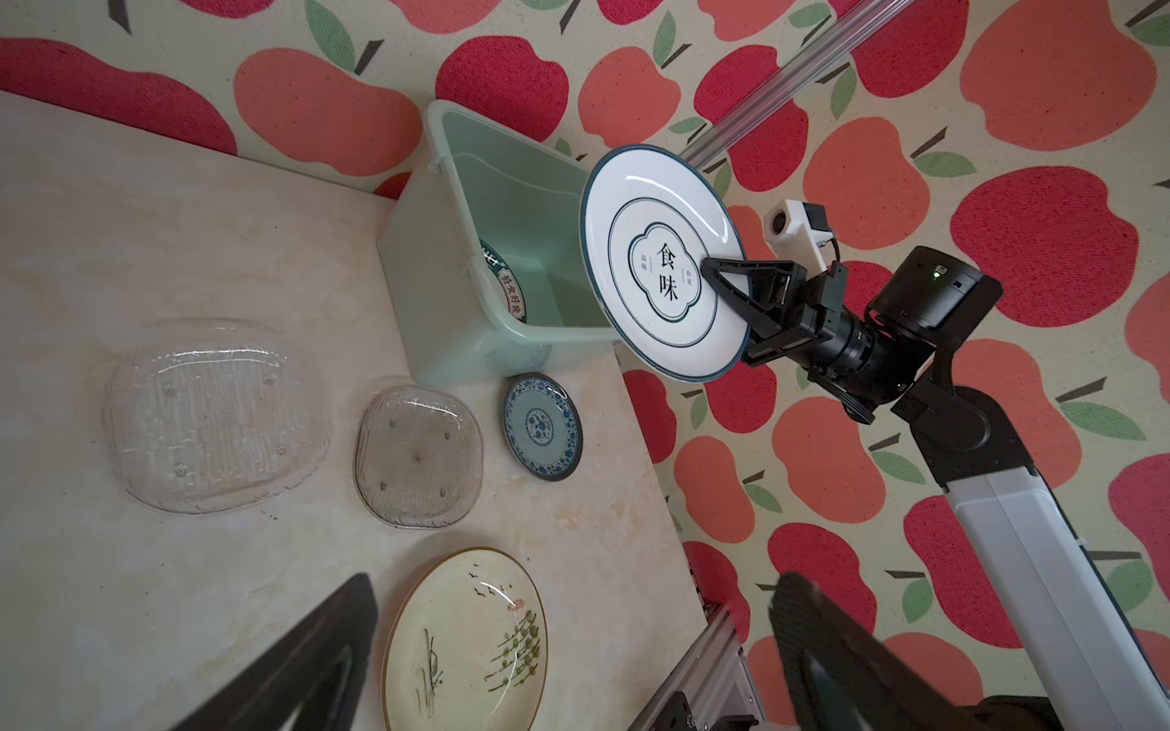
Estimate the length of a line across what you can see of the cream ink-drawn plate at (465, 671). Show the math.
Real size ≈ 16.6 cm
Edge pixels: (389, 639), (546, 639)
Size in pixels = 546 - 389 = 157 px
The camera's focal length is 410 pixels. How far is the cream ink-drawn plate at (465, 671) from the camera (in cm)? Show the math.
Distance from the camera = focal length × real size / size in pixels = 410 × 16.6 / 157 = 43.4 cm
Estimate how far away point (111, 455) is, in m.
0.294
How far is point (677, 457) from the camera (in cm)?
81.6
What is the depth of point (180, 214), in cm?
38.1
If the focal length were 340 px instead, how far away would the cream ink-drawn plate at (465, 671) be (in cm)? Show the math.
Distance from the camera = focal length × real size / size in pixels = 340 × 16.6 / 157 = 35.9 cm
